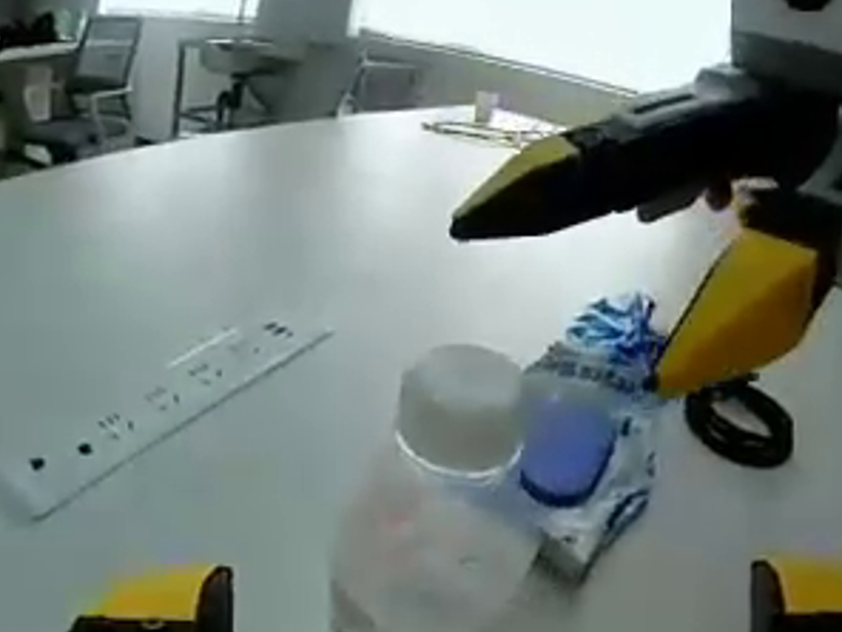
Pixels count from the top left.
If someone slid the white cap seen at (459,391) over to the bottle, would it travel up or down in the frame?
Down.
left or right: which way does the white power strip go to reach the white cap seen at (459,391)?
Right.
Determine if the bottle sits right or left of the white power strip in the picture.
Right.
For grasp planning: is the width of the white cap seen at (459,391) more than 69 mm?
No.
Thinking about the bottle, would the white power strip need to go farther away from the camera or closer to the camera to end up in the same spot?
Closer.
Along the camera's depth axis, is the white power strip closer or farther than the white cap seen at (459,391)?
Farther.
